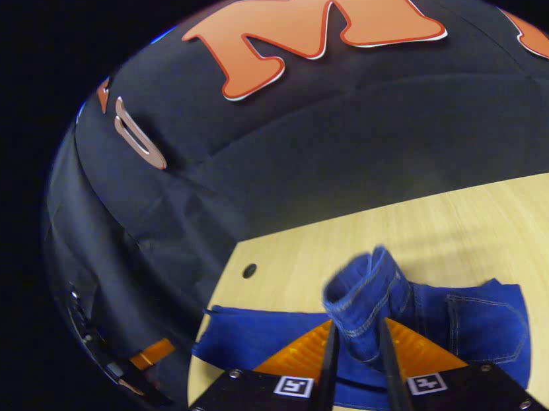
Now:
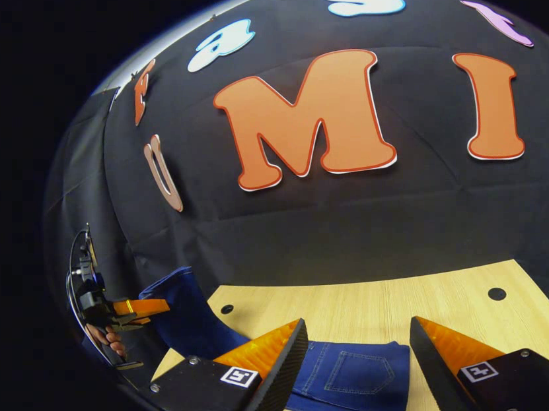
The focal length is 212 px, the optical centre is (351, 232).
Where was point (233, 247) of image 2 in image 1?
[239, 187]
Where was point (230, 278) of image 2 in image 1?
[245, 230]
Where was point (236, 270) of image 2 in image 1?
[248, 217]
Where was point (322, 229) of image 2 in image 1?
[356, 128]
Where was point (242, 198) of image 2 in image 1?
[233, 112]
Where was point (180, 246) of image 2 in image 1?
[181, 211]
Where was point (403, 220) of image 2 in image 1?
[464, 106]
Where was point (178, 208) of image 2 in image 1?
[162, 165]
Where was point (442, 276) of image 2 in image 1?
[508, 185]
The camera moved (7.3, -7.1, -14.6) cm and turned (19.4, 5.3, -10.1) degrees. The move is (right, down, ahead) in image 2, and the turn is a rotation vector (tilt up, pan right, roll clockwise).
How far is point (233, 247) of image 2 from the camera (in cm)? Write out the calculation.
Same point in image 1: (239, 187)
Lens distortion: too large to triangulate
Depth: about 58.1 cm
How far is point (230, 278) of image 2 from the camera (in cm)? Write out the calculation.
Same point in image 1: (245, 230)
Lens distortion: too large to triangulate
Depth: about 68.7 cm
